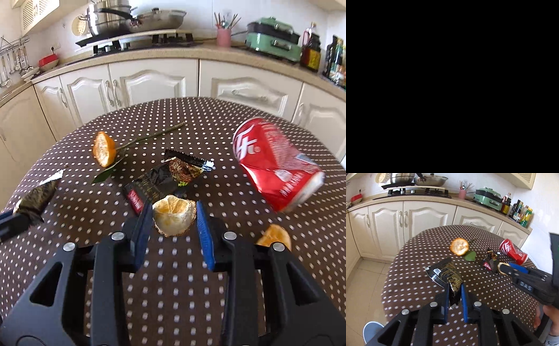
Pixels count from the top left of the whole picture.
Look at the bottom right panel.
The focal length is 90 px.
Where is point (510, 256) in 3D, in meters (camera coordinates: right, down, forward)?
(0.184, -0.012, 0.250)

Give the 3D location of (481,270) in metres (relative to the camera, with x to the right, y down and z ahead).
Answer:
(0.071, 0.026, 0.214)

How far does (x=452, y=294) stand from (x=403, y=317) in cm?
7.3

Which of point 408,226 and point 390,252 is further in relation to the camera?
point 390,252

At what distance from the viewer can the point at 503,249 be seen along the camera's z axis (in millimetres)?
275

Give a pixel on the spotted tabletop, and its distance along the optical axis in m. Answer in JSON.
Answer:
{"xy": [411, 283], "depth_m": 0.150}

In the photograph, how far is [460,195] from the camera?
2.766ft

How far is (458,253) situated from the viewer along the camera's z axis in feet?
0.76

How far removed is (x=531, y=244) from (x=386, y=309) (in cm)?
113.6

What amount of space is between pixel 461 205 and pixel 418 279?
2.004 ft

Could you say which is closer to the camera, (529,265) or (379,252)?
(529,265)

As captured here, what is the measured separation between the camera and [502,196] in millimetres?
920

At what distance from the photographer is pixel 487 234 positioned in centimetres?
39.4

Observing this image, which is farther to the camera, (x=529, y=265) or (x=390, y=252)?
(x=390, y=252)

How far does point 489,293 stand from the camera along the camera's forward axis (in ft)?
0.56

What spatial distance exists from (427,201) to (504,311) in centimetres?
70.8

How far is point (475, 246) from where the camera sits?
0.29 metres

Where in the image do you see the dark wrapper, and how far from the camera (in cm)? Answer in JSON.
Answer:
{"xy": [447, 273], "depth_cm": 14.1}

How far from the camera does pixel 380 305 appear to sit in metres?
0.60
